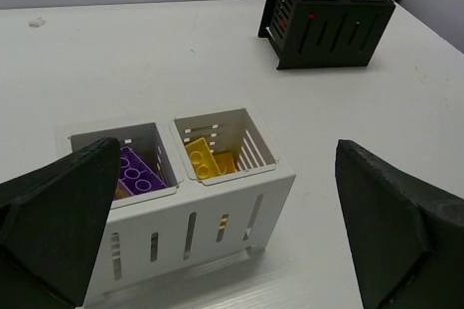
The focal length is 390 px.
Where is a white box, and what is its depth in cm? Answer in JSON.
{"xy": [195, 222], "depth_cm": 32.7}
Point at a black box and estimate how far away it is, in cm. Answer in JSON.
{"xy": [323, 21], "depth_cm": 63.3}
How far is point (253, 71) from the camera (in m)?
0.66
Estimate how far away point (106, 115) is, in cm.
52.9
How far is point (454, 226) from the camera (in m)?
0.07
